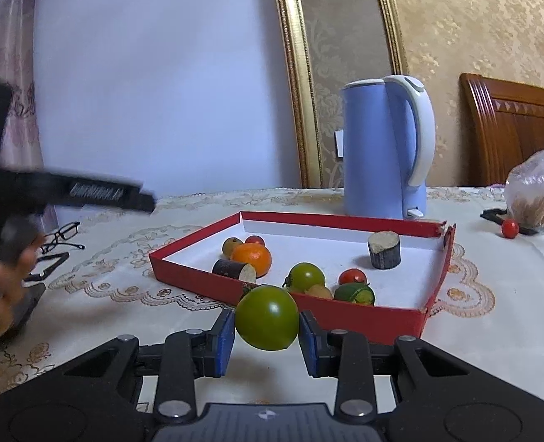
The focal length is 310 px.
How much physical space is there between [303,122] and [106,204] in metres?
0.90

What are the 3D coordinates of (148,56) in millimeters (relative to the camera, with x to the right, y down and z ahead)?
(-498, -685, 1074)

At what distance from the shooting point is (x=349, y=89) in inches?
18.41

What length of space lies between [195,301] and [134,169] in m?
1.07

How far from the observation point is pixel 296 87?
96.2 centimetres

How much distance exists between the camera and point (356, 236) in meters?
0.40

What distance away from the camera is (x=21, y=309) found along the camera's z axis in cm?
29.1

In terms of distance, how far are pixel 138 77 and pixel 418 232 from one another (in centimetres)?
121.1

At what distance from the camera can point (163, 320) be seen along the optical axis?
27.7 cm

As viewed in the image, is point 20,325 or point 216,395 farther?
point 20,325

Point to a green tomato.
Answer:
[268, 317]

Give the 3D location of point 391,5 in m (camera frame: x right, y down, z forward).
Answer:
(0.421, -0.769, 0.842)

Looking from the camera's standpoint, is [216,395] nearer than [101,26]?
Yes

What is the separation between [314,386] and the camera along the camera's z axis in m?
0.18

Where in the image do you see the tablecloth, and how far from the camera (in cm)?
(498, 340), 17.8 cm

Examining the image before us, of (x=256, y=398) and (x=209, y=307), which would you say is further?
(x=209, y=307)

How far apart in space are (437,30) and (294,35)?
556 mm

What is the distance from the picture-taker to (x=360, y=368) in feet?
0.23

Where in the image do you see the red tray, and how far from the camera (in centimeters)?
(378, 319), 20.1 centimeters

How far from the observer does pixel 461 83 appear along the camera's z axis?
92.9 centimetres
